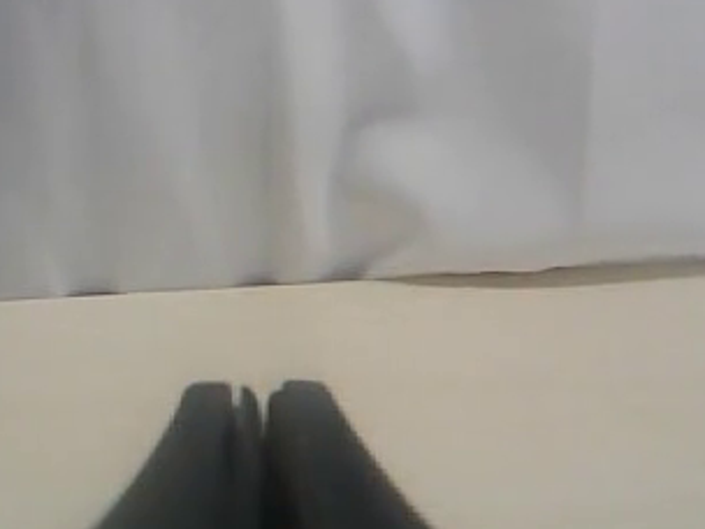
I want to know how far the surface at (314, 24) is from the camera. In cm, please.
66.2
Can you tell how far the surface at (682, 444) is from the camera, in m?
0.550
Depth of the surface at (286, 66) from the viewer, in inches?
26.5
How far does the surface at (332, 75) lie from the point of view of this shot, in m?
0.670
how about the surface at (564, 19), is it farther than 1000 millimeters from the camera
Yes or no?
no
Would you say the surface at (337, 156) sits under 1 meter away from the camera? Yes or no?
yes
